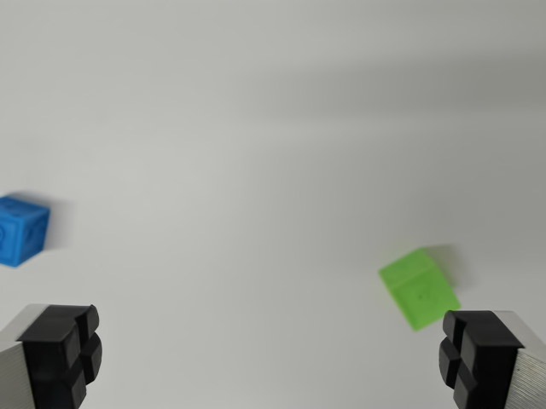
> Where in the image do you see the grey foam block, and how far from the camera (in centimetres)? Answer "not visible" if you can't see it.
not visible
